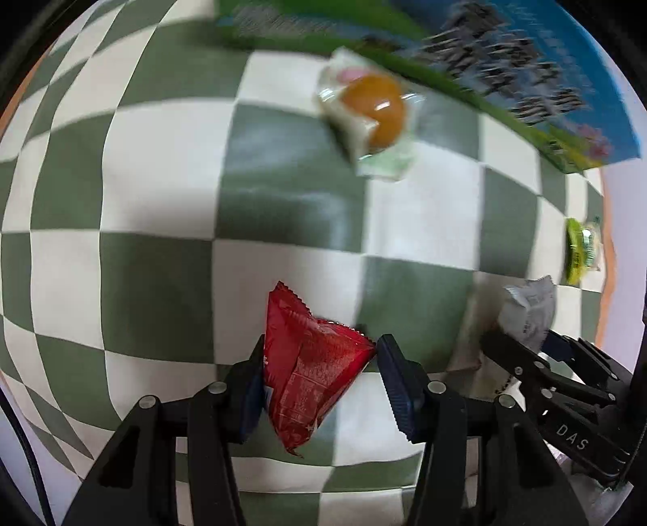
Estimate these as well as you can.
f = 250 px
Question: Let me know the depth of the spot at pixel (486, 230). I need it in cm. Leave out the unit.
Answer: 14.1

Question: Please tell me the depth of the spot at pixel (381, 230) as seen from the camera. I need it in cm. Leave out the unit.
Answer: 12.9

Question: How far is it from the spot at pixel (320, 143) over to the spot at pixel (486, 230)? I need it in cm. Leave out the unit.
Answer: 12.1

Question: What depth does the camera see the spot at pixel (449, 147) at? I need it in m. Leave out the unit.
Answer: 0.131

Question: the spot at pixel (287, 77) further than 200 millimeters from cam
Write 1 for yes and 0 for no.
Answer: 0

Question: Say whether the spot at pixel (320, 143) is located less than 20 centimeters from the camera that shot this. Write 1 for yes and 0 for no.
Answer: 1

